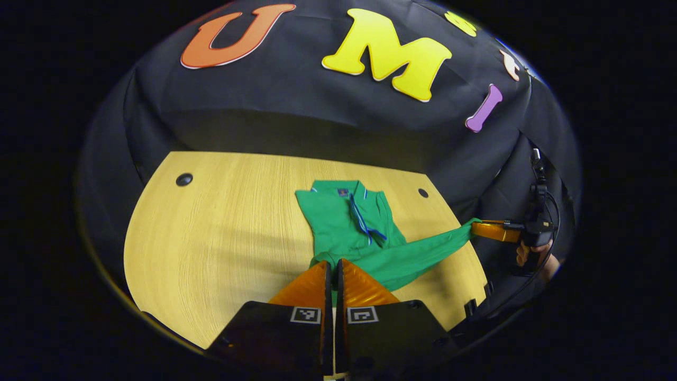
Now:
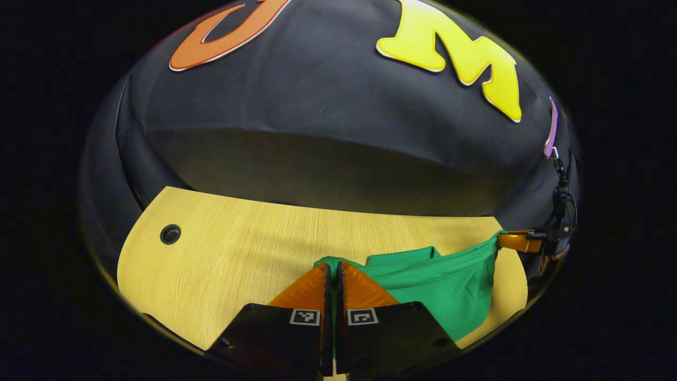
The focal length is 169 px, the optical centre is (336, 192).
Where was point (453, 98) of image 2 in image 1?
[366, 89]
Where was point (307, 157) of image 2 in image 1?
[276, 125]
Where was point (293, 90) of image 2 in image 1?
[272, 89]
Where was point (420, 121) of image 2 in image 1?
[341, 104]
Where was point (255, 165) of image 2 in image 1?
[246, 130]
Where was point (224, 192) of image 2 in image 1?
[222, 149]
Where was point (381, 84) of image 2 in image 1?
[319, 86]
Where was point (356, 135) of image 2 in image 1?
[304, 113]
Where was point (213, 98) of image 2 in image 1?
[223, 91]
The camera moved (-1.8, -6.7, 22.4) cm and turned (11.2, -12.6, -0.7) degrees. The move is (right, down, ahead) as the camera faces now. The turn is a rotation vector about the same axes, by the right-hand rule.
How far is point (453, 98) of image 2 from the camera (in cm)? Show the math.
Same point in image 1: (366, 89)
Lens distortion: too large to triangulate
Depth by eye ≈ 18.1 cm
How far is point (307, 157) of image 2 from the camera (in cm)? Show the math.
Same point in image 1: (276, 125)
Lens distortion: too large to triangulate
Depth by eye ≈ 26.0 cm
